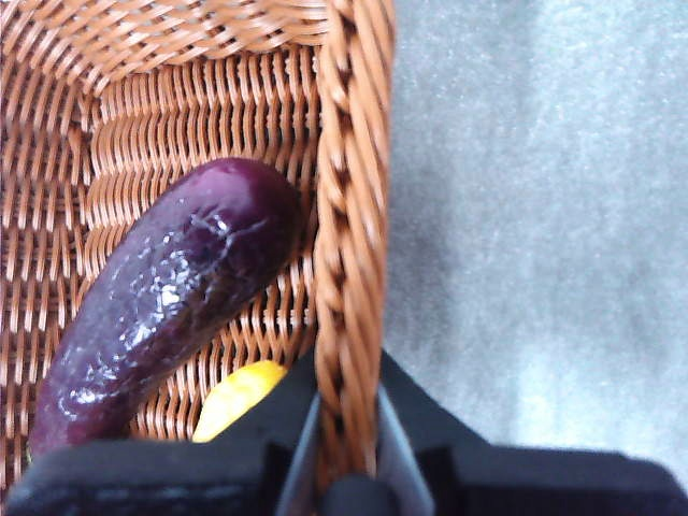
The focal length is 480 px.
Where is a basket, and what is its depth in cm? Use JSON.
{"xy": [130, 91], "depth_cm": 20.2}
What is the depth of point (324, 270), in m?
0.097
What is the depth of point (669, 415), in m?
0.132
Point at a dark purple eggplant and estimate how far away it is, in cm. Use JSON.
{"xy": [218, 235], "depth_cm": 13.2}
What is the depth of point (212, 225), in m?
0.132
